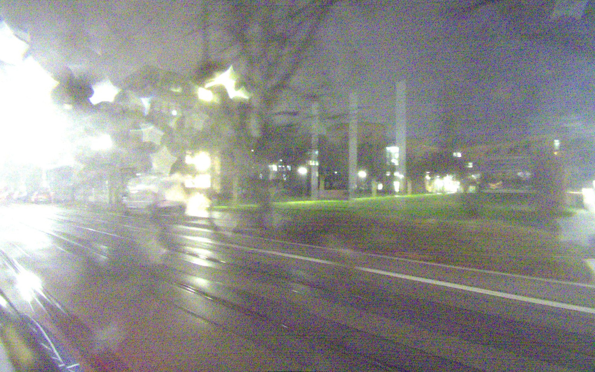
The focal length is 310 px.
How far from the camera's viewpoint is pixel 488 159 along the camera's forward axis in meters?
14.5

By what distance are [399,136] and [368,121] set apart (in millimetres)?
4940

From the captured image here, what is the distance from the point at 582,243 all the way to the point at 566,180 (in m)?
5.00

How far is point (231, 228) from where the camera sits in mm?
12881

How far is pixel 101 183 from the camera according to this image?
65.5 meters

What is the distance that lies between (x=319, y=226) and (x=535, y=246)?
5.57 m

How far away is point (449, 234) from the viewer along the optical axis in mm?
7840

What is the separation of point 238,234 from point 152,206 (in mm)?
8126

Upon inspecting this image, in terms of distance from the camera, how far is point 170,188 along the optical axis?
18011mm

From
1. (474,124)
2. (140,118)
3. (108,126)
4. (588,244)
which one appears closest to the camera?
(588,244)

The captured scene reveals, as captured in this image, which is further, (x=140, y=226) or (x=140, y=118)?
(x=140, y=118)

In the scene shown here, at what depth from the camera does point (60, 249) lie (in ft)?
26.3

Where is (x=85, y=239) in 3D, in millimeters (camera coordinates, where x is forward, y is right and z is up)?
(10049, -6732, -1712)

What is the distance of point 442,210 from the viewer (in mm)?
19507

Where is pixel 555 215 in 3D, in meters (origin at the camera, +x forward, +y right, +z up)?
(10.47, 8.89, -1.01)

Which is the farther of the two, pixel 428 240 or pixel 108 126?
pixel 108 126

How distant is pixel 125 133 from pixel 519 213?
197 ft

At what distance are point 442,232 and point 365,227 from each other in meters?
2.13

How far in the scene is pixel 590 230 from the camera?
9713 millimetres

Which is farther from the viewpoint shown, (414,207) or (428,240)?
(414,207)

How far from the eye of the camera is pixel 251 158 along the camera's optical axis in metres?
37.9

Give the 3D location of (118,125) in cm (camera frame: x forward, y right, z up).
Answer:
(5868, -3311, 1104)

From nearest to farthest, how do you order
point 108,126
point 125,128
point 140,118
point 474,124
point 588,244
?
point 588,244
point 474,124
point 140,118
point 125,128
point 108,126
